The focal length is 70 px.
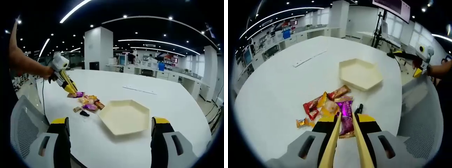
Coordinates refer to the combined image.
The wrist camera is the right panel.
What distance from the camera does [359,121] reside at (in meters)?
0.08

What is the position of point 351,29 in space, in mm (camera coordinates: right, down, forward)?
(342, -3398, 3829)

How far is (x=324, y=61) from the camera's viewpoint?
16.58 inches

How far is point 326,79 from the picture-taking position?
31.3 cm

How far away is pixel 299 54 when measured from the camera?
0.49 meters

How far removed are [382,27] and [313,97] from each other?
0.98 m

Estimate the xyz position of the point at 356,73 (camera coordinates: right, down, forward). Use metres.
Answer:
(0.053, -0.042, 0.353)

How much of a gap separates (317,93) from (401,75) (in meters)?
2.36

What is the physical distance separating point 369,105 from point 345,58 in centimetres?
33.4

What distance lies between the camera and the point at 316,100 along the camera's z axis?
0.22 m

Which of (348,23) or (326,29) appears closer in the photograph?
(326,29)

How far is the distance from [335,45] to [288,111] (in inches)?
26.62

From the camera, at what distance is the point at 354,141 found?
156 millimetres

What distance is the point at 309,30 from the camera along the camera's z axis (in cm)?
209.3

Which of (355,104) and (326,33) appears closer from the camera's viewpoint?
(355,104)

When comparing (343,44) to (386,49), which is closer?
(343,44)

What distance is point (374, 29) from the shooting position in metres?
3.20

